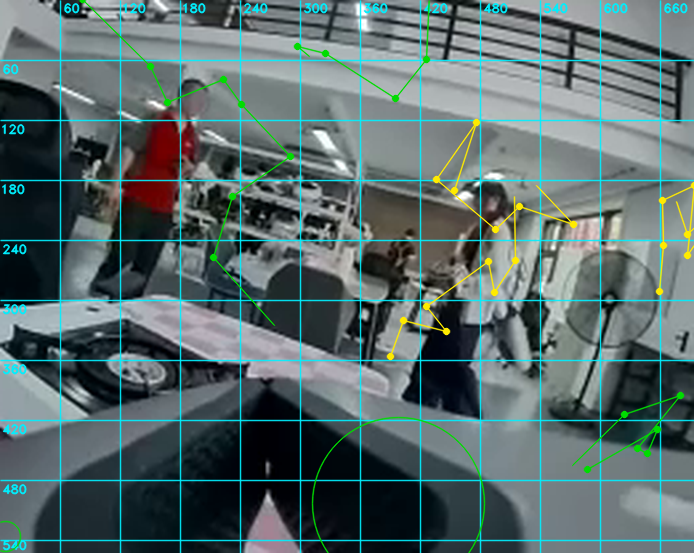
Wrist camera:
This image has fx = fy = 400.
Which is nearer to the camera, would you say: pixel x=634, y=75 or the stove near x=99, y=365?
the stove near x=99, y=365

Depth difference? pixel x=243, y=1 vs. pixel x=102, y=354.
11.4 feet

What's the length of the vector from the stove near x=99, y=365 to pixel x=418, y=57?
12.6 feet

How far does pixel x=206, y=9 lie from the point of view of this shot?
13.0 feet

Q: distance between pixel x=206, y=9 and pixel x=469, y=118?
11.1 feet

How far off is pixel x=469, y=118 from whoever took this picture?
11.8 feet

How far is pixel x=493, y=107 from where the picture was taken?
11.5 feet

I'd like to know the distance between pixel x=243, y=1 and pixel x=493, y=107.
10.2 feet

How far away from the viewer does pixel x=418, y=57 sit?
11.2 feet

